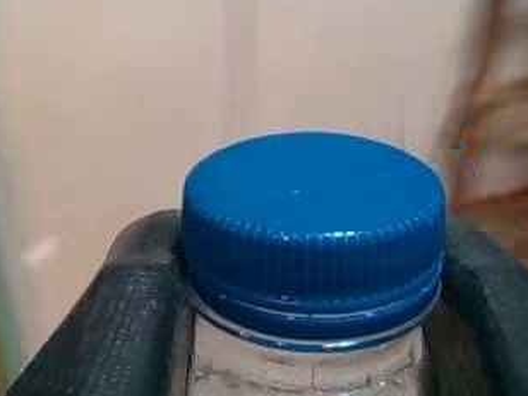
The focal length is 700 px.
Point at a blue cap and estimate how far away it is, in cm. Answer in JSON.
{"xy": [314, 232], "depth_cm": 6.6}
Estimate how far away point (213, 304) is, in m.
0.07
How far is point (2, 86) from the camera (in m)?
0.72
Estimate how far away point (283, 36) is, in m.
0.80
